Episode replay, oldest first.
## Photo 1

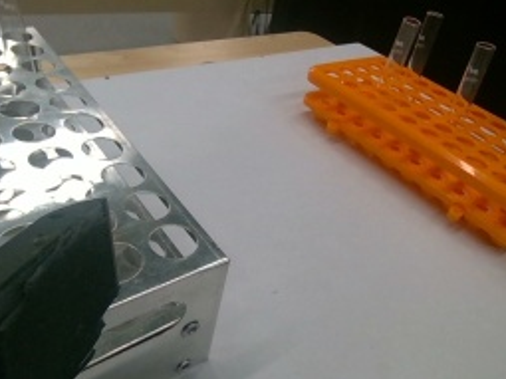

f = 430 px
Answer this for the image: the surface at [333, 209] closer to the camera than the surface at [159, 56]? Yes
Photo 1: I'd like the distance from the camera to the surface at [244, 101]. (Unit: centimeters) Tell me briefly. Roughly 43.9 centimetres.
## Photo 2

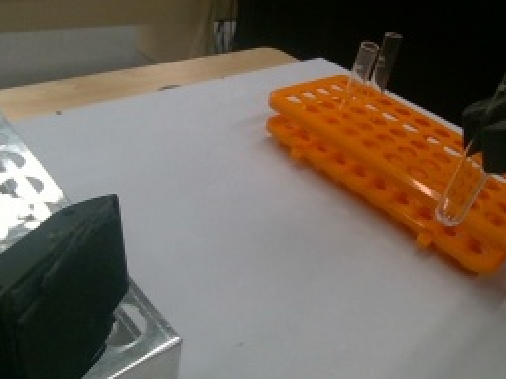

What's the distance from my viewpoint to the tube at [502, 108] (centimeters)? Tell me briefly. Around 18.2 centimetres.
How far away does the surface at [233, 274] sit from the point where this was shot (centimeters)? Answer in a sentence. It's 28.2 centimetres away.
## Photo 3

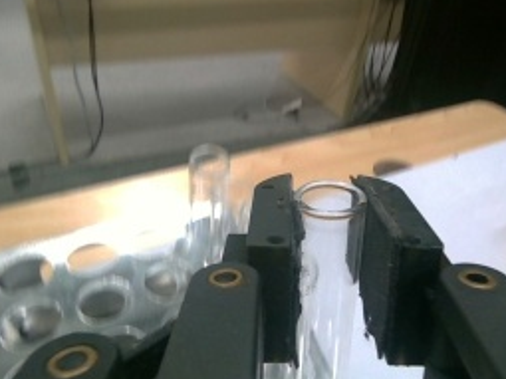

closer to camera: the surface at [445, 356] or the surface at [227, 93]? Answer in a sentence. The surface at [445, 356] is closer.
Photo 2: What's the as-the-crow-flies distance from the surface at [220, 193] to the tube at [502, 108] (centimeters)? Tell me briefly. Just about 21.8 centimetres.
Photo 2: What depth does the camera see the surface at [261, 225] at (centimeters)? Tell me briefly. 32.6 centimetres from the camera.
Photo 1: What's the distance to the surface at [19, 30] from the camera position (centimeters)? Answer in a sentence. The depth is 27.8 centimetres.
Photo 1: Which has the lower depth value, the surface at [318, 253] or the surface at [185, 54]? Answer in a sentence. The surface at [318, 253] is nearer.
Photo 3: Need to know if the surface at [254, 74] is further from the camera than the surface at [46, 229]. Yes
